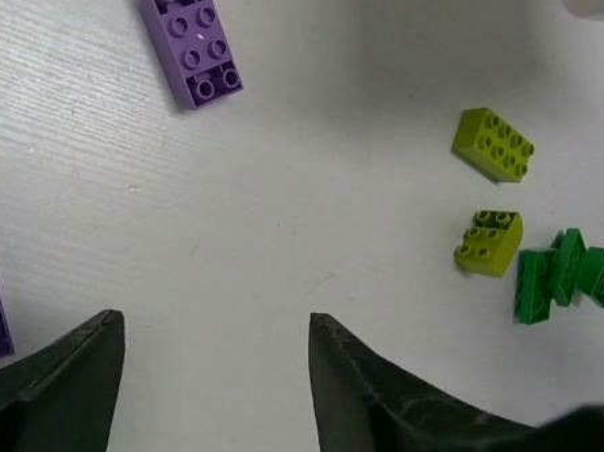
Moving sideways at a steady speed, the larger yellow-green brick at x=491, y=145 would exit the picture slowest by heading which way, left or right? left
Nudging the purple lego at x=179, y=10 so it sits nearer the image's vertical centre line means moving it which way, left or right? right
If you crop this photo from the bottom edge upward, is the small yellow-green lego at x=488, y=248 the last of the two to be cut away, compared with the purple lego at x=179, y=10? no
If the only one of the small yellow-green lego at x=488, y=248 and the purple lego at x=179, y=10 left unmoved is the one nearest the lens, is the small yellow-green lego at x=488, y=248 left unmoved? no
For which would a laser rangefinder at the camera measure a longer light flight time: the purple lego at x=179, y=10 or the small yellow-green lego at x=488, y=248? the small yellow-green lego
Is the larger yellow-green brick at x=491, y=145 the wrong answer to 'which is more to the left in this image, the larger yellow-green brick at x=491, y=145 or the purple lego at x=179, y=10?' yes
